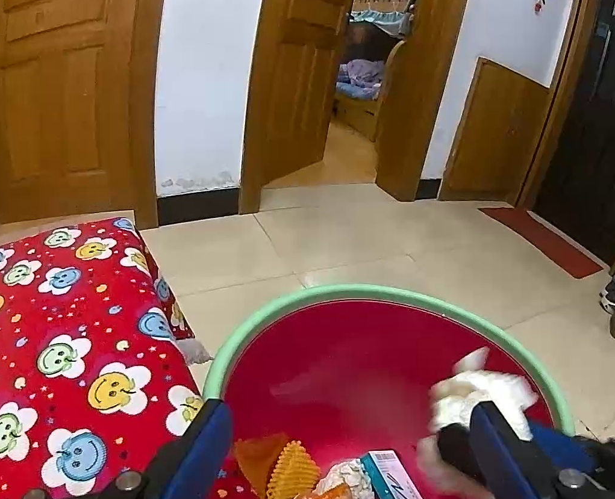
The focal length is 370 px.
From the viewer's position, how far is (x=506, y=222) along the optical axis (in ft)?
6.510

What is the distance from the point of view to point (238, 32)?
46.90 inches

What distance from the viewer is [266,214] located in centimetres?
163.1

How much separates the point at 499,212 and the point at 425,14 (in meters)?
1.293

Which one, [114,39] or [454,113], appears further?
[454,113]

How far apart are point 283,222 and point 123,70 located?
3.167 feet

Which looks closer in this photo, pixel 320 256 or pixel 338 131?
pixel 320 256

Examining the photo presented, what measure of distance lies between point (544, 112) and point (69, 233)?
258.1 cm

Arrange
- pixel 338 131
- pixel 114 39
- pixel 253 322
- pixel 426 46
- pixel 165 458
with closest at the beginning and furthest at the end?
pixel 165 458 < pixel 253 322 < pixel 114 39 < pixel 426 46 < pixel 338 131

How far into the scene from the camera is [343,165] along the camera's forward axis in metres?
2.371

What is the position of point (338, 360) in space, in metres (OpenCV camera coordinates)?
(0.028, 0.102, 0.327)

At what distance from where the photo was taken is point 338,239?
1.522m

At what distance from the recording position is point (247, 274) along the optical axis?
1.242 metres

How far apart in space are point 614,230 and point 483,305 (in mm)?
1358

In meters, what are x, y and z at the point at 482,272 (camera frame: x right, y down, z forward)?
(0.732, 0.081, 1.438)

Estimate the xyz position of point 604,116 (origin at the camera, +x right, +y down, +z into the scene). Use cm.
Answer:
(180.0, -94.4, 167.2)

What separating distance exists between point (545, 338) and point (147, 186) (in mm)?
1608

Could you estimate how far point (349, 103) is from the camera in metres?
3.338

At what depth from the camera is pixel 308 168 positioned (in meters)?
2.225

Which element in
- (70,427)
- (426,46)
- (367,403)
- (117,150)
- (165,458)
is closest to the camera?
(165,458)

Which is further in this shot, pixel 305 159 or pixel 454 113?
pixel 305 159

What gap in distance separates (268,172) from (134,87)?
35.31 inches

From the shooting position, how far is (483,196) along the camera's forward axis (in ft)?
7.279
